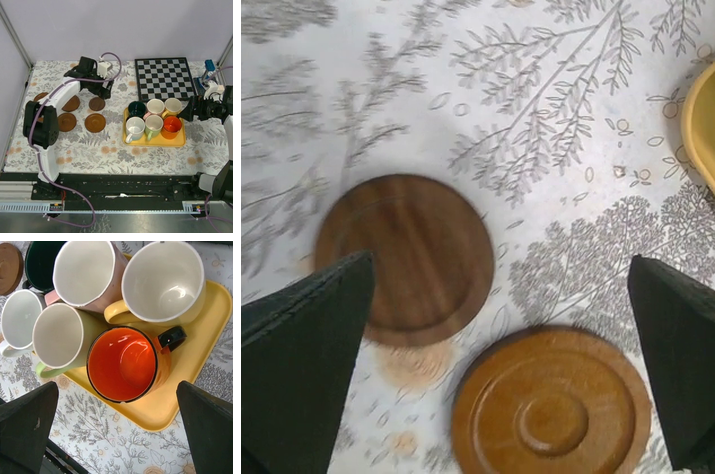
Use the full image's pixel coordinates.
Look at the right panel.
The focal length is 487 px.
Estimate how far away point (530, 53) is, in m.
0.239
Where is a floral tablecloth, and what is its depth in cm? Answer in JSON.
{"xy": [251, 45], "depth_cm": 22.5}
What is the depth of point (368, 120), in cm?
23.6
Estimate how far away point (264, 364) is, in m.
0.084
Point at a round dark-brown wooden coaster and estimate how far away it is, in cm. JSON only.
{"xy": [411, 260], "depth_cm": 24.3}
